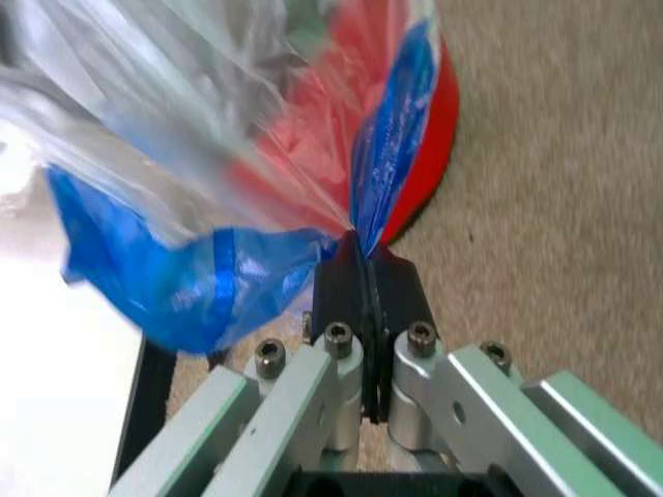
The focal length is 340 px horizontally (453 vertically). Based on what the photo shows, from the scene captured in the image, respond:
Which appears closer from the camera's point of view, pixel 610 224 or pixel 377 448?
pixel 610 224

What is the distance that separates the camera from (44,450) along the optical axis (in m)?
0.346

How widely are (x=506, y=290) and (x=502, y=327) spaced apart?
19 millimetres

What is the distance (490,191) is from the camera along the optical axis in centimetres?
24.4

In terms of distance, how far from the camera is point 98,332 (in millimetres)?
389

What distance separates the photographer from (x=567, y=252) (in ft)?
0.667

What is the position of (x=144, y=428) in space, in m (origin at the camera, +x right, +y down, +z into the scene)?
(-0.228, 0.163, 0.416)

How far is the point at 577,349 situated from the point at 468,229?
88mm

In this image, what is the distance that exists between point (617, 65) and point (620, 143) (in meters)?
0.041

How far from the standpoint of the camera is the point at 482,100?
265 millimetres

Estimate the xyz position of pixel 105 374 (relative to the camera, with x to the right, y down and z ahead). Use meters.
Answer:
(-0.261, 0.107, 0.391)

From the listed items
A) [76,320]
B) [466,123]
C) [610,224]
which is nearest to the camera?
[610,224]

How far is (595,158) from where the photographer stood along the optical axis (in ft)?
0.676

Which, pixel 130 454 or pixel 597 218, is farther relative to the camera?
pixel 130 454

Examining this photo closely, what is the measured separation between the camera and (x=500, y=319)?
0.720ft

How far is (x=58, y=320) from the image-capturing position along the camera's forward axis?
0.362 m

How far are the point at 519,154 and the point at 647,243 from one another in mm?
82

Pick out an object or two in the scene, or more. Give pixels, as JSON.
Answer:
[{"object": "blue strip", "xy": [207, 281]}]
